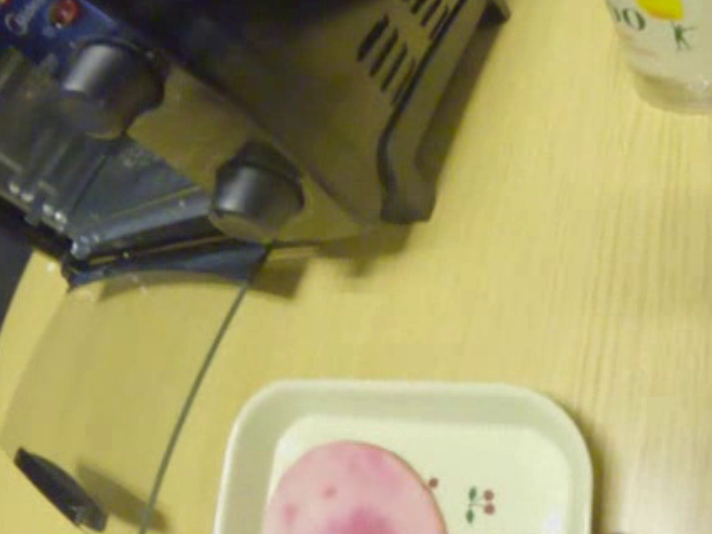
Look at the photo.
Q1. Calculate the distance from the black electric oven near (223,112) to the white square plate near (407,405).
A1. Roughly 4.6 inches in a straight line.

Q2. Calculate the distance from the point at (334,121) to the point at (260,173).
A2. Roughly 1.2 inches in a straight line.

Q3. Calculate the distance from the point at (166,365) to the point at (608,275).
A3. Roughly 9.0 inches in a straight line.

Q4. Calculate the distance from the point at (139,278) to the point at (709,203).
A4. Roughly 13.5 inches in a straight line.

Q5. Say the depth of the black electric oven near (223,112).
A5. Somewhere near 6.1 inches.

